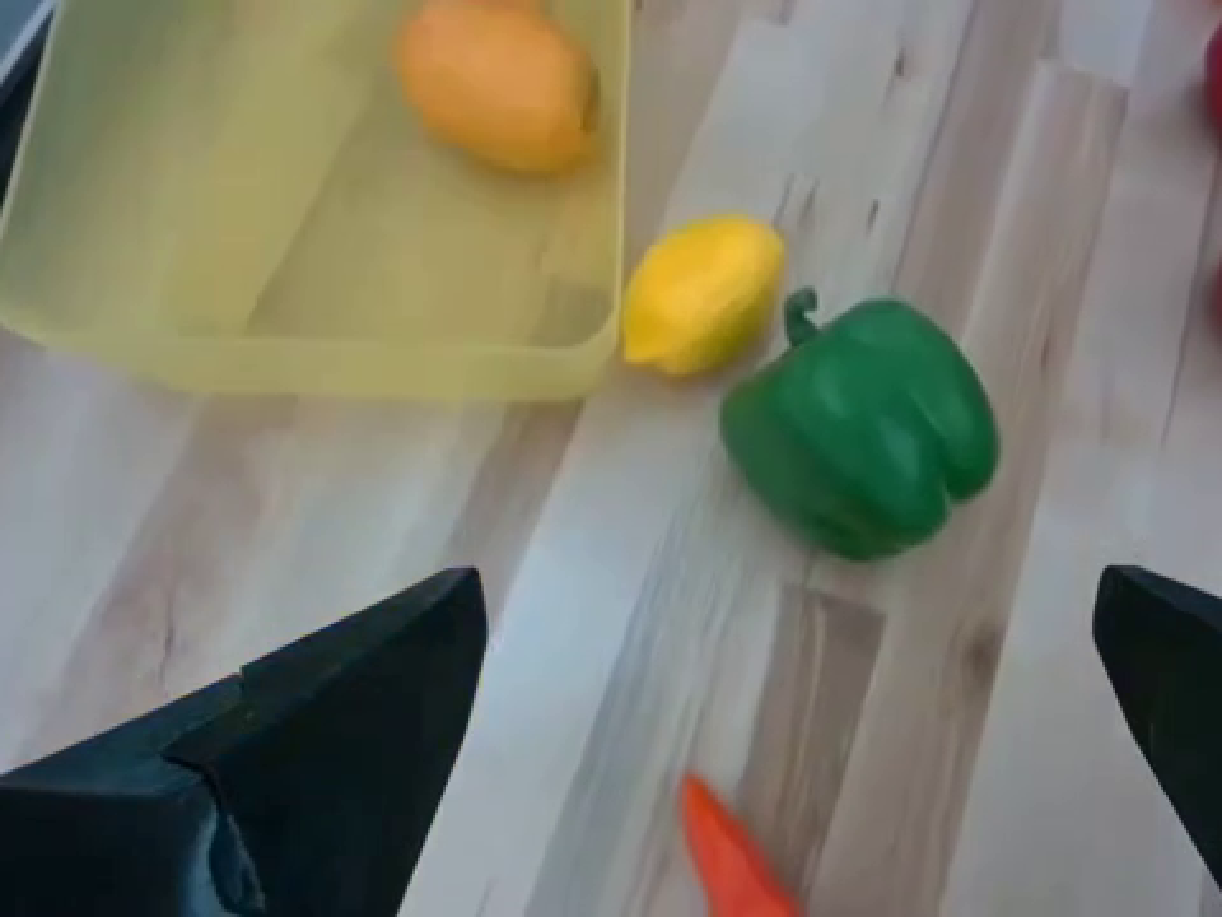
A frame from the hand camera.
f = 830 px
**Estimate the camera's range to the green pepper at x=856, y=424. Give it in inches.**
9.6 in.

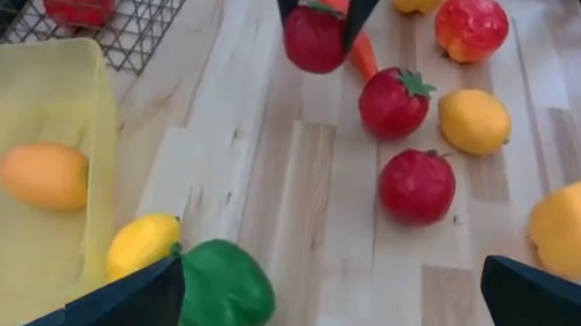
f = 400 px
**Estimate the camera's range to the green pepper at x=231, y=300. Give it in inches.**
10.6 in.

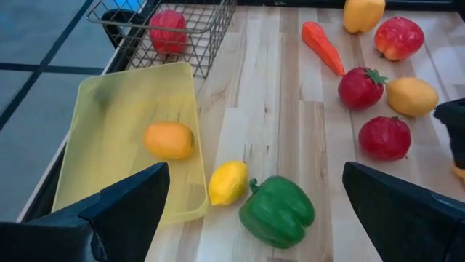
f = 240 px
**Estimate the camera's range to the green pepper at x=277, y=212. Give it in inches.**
10.4 in.

